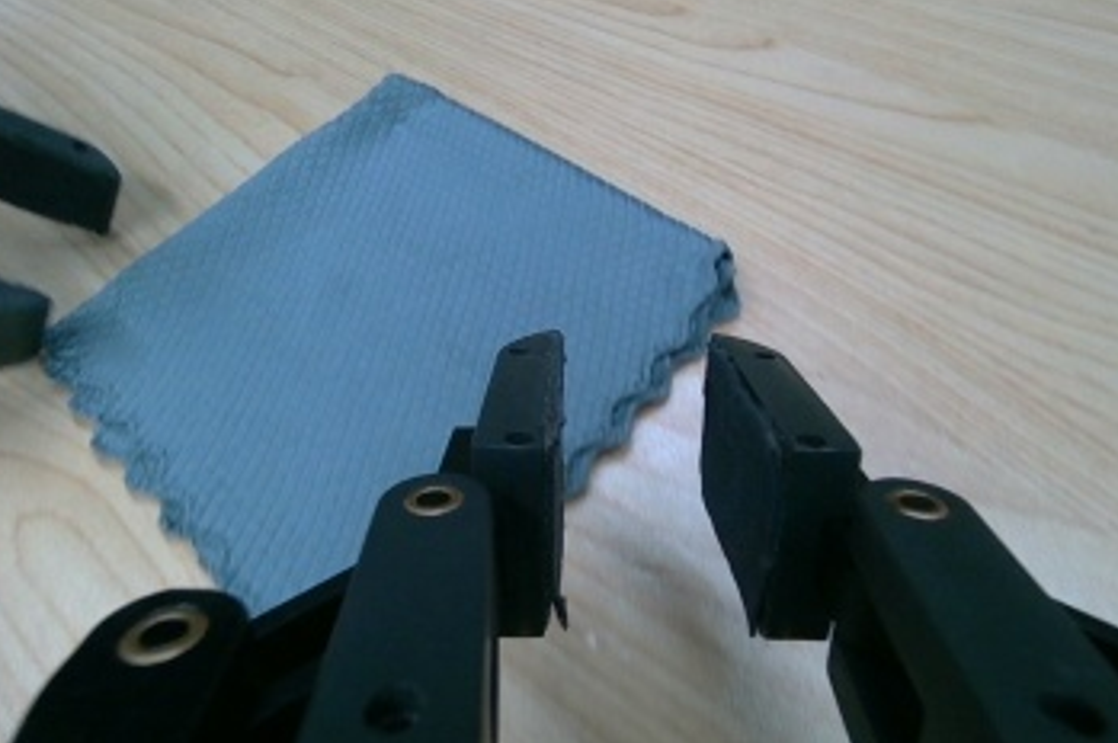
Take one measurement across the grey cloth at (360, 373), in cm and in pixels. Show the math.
Real span ≈ 12.7 cm
Endpoints: (165, 517), (612, 189)
Span in pixels = √((612 - 165)² + (517 - 189)²) = 554 px
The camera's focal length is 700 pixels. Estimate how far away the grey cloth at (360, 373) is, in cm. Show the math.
Distance = focal length × real span / span in pixels = 700 × 12.7 / 554 = 16.0 cm
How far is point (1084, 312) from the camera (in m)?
0.149
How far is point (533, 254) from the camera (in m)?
0.172
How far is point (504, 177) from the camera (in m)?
0.187
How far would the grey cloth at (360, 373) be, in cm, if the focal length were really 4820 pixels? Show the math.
Distance = focal length × real span / span in pixels = 4820 × 12.7 / 554 = 110.5 cm
